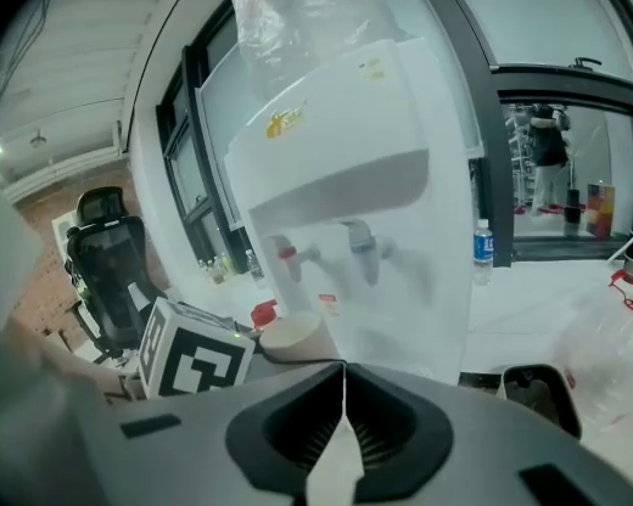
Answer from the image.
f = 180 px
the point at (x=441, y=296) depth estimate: 0.154 m
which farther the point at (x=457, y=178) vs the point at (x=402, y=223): The point at (x=402, y=223)
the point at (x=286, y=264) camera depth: 0.235 m
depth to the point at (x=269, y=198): 0.228 m
